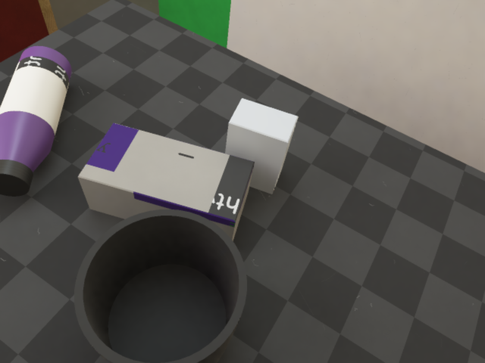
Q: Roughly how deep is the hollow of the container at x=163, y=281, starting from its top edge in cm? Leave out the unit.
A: 6.7
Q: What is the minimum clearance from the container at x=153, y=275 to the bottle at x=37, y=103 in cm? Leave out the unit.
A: 10.0
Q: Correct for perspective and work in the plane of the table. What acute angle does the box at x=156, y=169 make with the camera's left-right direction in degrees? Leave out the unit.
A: 15
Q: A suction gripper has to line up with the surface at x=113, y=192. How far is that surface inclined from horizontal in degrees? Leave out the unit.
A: 90
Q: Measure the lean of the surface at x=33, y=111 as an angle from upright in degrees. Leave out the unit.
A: 59
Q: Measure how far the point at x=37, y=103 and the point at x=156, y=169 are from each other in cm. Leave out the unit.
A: 12.1
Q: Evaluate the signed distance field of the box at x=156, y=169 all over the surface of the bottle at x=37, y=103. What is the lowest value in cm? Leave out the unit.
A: 4.2
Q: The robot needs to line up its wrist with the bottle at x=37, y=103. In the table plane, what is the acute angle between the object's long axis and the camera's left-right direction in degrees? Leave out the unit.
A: 86
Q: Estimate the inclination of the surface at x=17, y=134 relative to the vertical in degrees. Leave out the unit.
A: 66
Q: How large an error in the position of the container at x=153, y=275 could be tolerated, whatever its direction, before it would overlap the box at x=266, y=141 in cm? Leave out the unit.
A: 8.4
